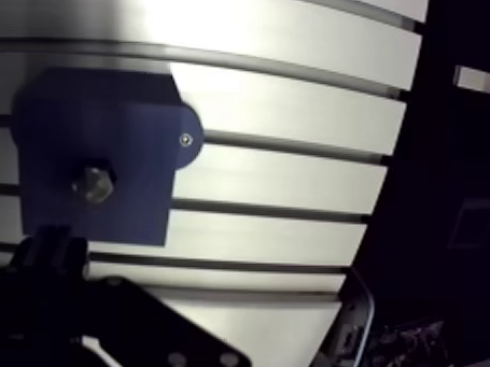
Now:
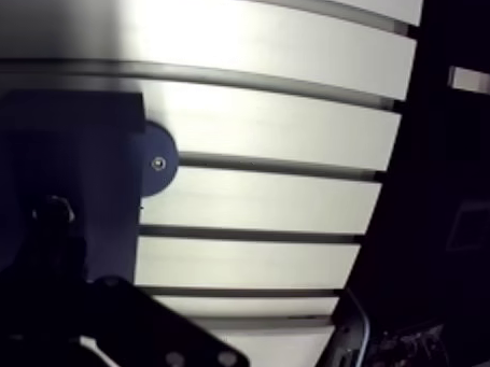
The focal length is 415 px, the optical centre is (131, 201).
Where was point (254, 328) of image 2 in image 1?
[265, 302]
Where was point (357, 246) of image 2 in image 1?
[363, 226]
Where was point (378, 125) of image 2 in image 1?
[384, 112]
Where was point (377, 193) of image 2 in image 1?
[383, 175]
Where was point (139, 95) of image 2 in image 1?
[170, 76]
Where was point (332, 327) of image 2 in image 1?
[339, 304]
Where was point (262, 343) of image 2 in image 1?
[272, 317]
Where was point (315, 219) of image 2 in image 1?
[324, 197]
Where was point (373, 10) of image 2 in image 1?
[380, 6]
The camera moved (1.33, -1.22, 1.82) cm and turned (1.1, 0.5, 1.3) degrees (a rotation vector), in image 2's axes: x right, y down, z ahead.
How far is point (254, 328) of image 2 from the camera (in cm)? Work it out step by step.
Match in image 1: (265, 302)
Lens distortion: too large to triangulate
Estimated depth ≈ 29.4 cm
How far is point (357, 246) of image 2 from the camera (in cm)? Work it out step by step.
Match in image 1: (363, 226)
Lens distortion: too large to triangulate
Estimated depth ≈ 26.7 cm
